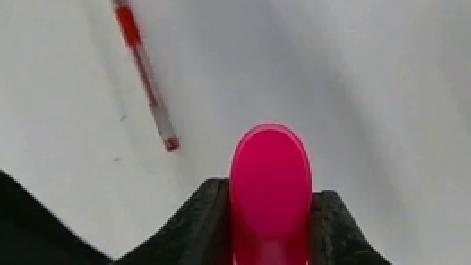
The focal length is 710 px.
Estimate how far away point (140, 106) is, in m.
0.52
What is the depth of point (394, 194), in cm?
35.0
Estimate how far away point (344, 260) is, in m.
0.10
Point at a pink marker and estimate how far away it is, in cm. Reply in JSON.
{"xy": [269, 208], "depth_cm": 12.8}
